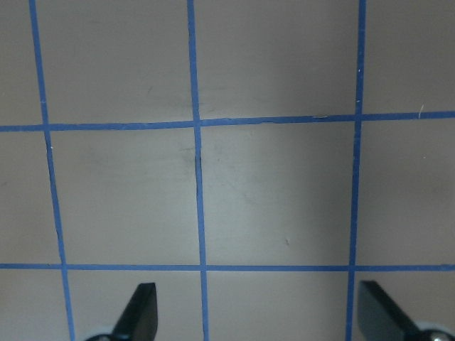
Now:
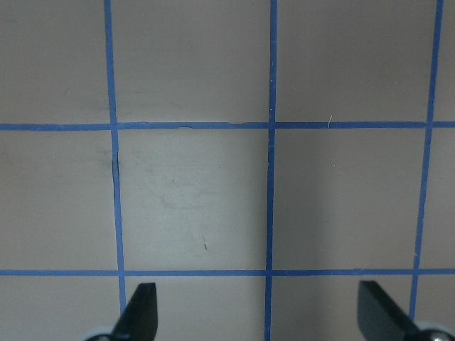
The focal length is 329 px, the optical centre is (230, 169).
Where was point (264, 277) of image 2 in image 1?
[346, 273]
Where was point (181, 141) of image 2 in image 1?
[264, 136]
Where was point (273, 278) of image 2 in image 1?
[356, 273]
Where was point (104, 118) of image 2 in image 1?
[187, 116]
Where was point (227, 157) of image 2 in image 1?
[310, 151]
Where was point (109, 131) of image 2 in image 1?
[192, 129]
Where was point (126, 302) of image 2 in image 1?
[207, 296]
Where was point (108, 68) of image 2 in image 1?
[191, 65]
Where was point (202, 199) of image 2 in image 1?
[284, 194]
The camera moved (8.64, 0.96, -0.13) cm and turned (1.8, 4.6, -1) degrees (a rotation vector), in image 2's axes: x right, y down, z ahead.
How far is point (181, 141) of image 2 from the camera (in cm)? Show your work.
Same point in image 1: (264, 136)
Lens distortion: small
Without the rotation = (264, 136) rotated by (-1.8, -4.6, 1) degrees = (238, 147)
Disparity in x = 238 − 181 = 57 px
Pixels from centre = 238 − 230 = 8 px
Depth = (focal length × move right − pixels from centre × move ahead) ÷ disparity = (329 × 8.64 − 8 × (-0.13)) ÷ 57 = (2842.56 − (-1.04)) ÷ 57 = 2843.6 ÷ 57 = 49.9 cm
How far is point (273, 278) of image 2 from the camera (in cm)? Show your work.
Same point in image 1: (356, 273)
Lens distortion: small
Without the rotation = (356, 273) rotated by (-1.8, -4.6, 1) degrees = (326, 283)
Disparity in x = 326 − 273 = 53 px
Pixels from centre = 326 − 230 = 96 px
Depth = (focal length × move right − pixels from centre × move ahead) ÷ disparity = (329 × 8.64 − 96 × (-0.13)) ÷ 53 = (2842.56 − (-12.48)) ÷ 53 = 2855.04 ÷ 53 = 53.9 cm
